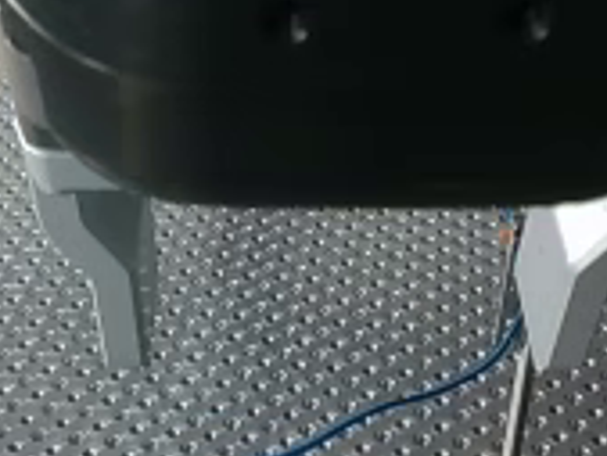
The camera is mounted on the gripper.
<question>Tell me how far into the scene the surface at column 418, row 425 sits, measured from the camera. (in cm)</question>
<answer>57.2 centimetres</answer>
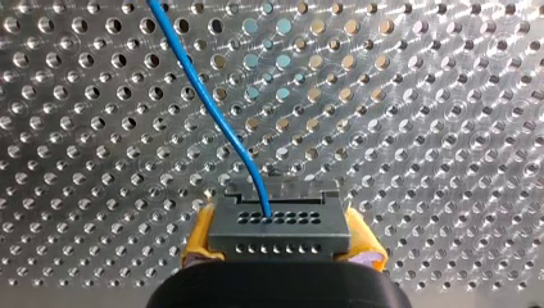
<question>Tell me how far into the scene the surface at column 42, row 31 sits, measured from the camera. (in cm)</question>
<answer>23.3 centimetres</answer>
